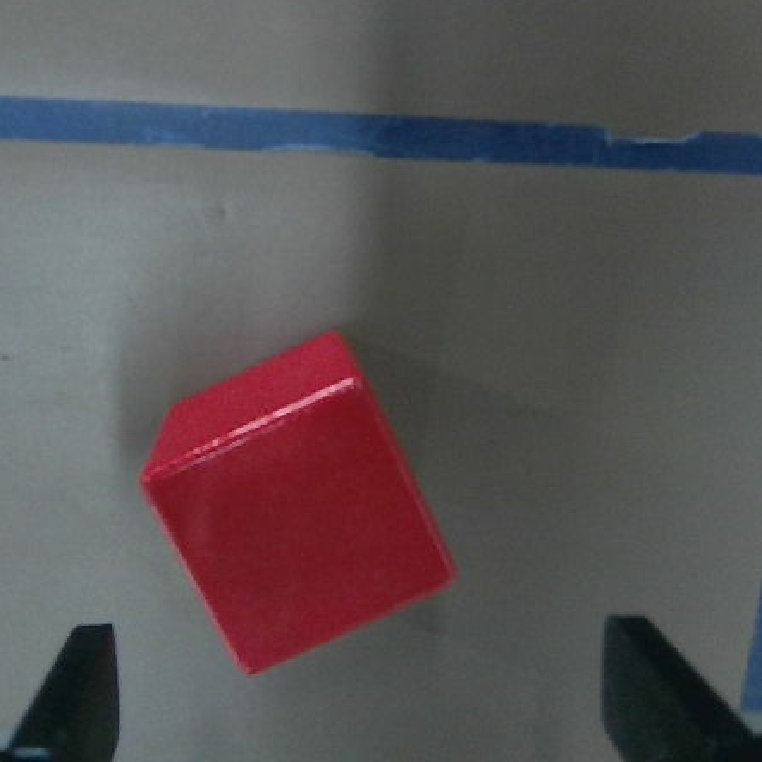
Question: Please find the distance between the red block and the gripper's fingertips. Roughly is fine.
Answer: 3cm.

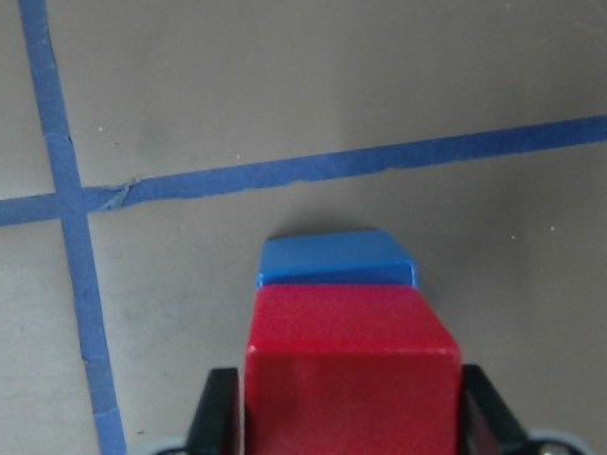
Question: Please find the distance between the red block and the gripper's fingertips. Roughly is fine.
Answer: 2cm.

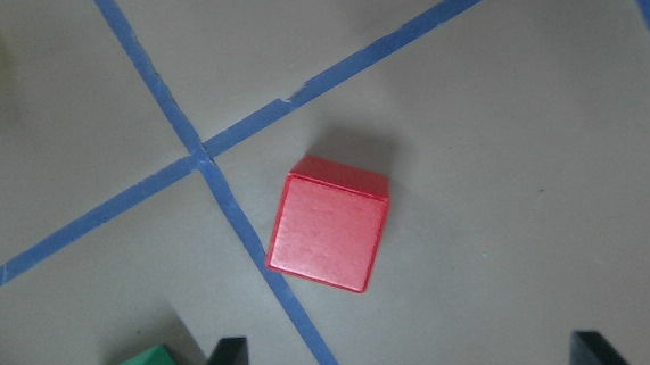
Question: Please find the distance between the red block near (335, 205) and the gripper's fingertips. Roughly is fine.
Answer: 9cm.

